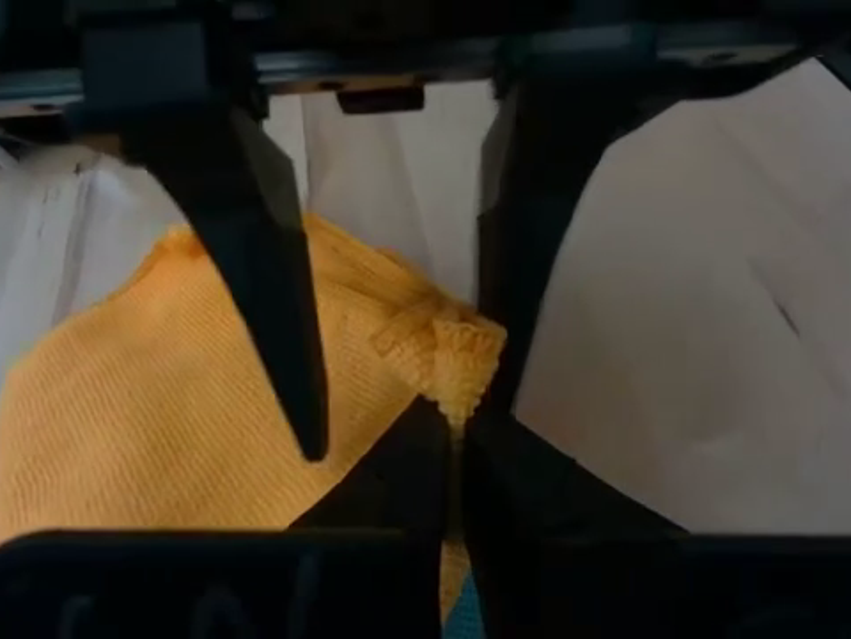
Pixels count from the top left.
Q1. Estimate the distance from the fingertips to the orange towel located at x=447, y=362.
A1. Close to 1.3cm.

